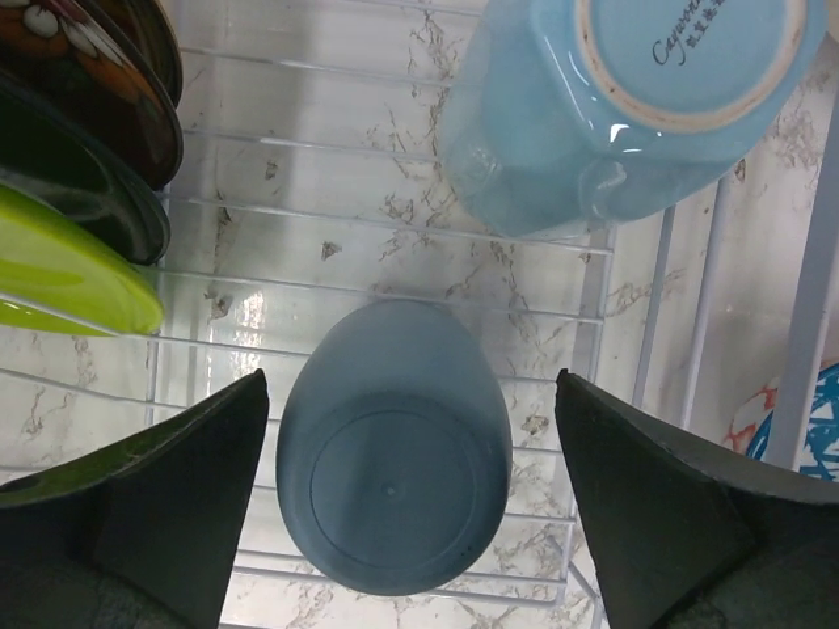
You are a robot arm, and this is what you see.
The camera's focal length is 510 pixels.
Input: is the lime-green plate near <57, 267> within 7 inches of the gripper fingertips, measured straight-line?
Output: yep
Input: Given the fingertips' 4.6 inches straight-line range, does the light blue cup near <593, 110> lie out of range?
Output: nope
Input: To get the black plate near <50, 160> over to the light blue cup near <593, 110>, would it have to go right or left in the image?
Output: right
